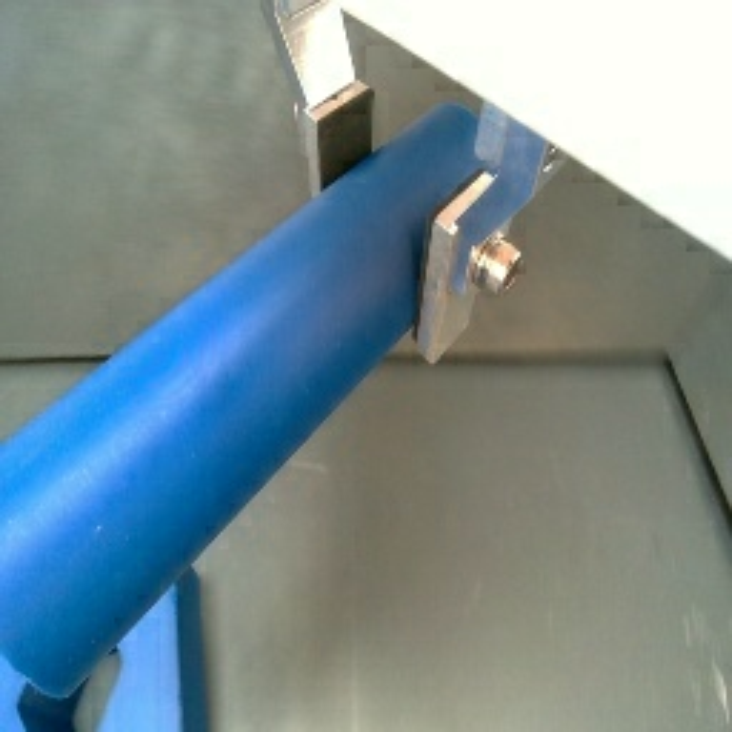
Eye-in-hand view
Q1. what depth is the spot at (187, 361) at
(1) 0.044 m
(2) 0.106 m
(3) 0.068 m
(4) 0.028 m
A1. 2

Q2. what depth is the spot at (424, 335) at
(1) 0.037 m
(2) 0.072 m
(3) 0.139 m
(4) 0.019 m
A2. 3

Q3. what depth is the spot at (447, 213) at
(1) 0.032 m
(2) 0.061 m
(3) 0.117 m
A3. 3

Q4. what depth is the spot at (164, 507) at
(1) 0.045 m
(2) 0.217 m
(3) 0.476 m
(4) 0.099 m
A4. 4

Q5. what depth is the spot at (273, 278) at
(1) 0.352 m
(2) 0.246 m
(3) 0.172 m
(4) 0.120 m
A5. 4

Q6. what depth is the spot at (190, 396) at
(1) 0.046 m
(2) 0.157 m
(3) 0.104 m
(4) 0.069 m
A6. 3

